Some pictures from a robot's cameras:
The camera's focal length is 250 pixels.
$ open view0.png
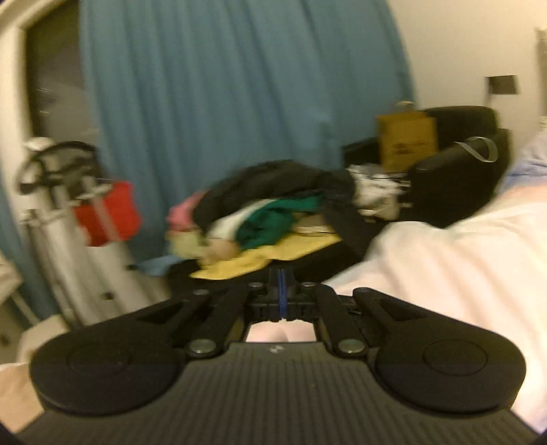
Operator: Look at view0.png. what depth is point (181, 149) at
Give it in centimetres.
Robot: 100.9 centimeters
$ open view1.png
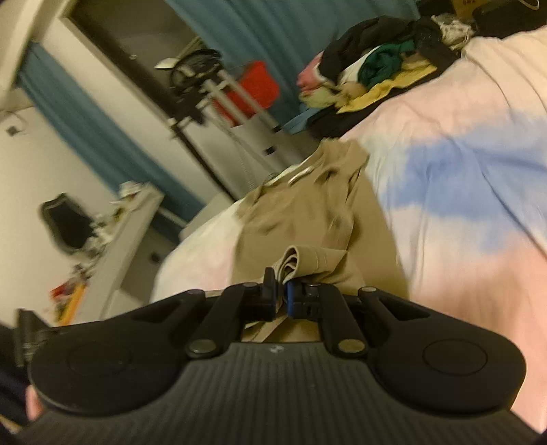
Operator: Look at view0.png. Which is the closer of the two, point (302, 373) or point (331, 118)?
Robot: point (302, 373)
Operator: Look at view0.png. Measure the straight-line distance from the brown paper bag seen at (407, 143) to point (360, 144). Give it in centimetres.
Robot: 21.9 centimeters
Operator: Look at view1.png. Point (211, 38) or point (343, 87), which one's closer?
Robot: point (343, 87)
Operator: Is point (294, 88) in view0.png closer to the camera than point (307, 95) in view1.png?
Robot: yep
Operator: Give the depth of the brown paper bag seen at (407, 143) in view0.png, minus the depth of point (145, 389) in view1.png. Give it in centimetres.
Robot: 97.4 centimeters
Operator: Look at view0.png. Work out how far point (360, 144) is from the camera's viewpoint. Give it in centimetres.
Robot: 108.7 centimeters
